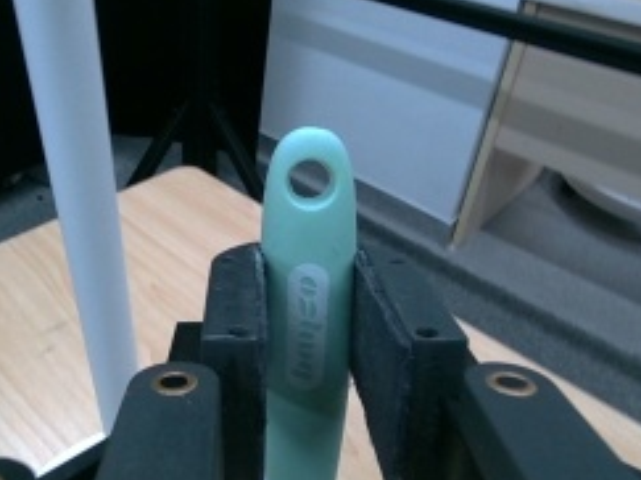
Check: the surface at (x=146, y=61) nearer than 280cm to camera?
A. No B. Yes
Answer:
B.
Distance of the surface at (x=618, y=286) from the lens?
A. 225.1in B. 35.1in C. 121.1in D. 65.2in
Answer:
D.
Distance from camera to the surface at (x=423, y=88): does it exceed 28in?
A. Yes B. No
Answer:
A.
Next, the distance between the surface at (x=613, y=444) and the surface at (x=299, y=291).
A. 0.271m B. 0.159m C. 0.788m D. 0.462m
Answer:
D.
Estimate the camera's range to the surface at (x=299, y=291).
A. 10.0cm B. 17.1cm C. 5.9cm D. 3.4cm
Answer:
A.
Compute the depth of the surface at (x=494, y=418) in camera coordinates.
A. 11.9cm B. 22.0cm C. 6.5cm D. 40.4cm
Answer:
C.
